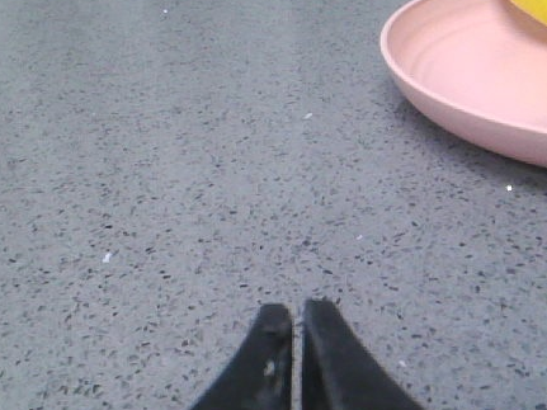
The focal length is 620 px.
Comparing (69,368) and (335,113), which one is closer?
(69,368)

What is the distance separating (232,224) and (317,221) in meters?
0.031

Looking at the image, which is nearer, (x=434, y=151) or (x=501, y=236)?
(x=501, y=236)

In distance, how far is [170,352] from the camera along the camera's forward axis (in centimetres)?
18.2

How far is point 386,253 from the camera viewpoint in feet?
0.689

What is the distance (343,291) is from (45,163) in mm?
156

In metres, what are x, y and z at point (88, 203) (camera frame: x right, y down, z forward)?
(-0.073, -0.001, 0.250)

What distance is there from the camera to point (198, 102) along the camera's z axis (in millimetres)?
321

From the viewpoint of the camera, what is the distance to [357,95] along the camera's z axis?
12.32 inches

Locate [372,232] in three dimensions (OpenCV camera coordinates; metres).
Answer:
(0.035, 0.010, 0.220)

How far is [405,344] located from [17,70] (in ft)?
0.985

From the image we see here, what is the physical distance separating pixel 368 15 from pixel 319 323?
0.349 metres

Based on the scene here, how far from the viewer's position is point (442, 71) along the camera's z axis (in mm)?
312

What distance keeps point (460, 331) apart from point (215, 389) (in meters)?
0.116

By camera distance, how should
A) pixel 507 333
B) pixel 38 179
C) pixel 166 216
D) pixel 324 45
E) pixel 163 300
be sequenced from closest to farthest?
pixel 507 333, pixel 163 300, pixel 166 216, pixel 38 179, pixel 324 45

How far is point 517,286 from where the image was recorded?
0.192m

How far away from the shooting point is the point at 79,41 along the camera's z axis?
0.412 meters

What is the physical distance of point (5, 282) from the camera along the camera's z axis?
0.702 feet

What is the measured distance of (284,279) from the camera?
0.666 feet

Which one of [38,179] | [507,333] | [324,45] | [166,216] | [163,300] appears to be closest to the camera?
[507,333]

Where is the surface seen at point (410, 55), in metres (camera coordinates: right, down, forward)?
(0.069, -0.075, 0.313)

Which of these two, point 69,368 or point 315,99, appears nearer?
point 69,368

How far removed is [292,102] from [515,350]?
0.582ft
